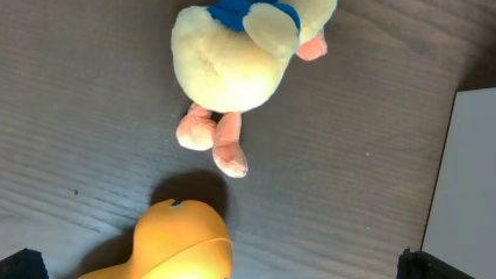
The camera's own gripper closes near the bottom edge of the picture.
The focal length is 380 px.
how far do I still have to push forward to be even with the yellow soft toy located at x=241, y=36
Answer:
roughly 0.140 m
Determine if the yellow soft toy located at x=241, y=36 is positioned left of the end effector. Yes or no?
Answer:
no
